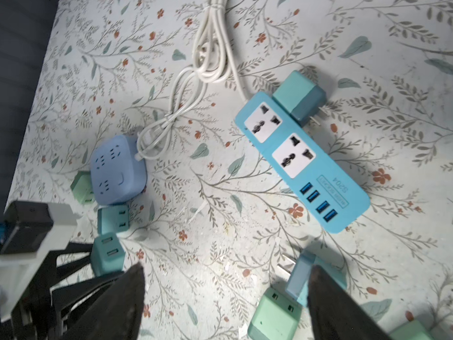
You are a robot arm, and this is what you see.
Operator: Which side of the blue power strip do I nudge, left or right, so it ends up farther from the middle of the image?
Robot: left
Operator: The blue power strip should sit in the middle of the final image. Adding canvas is not allowed, only trimming: which side, left or right?
Robot: left
Operator: If the image is read out row by row starting from the top, is the blue power strip reached after the teal plug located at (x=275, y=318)?
Robot: no
